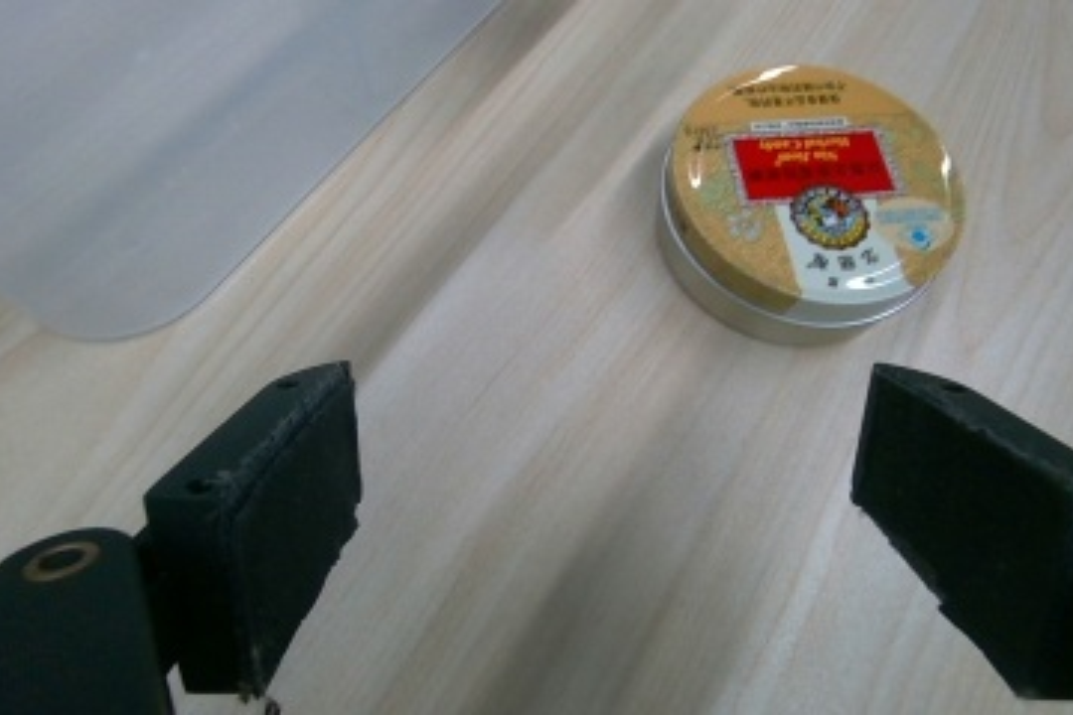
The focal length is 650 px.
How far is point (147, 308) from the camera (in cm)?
15.7
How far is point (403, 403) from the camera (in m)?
0.15
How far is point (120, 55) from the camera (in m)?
0.19
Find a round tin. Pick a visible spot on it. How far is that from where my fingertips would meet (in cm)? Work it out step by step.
Where the fingertips would meet: at (610, 394), depth ≈ 11.2 cm
Round tin: at (812, 195), depth ≈ 14.9 cm
Forward = object depth - fingertip depth = 14.9 - 11.2 = 3.7 cm
Right of the fingertips ≈ 5.0 cm
Down from the fingertips ≈ -4.4 cm
Straight-line distance = sqrt(forward^2 + right^2 + down^2) = sqrt(3.7^2 + 5.0^2 + (-4.4)^2) = 7.6 cm
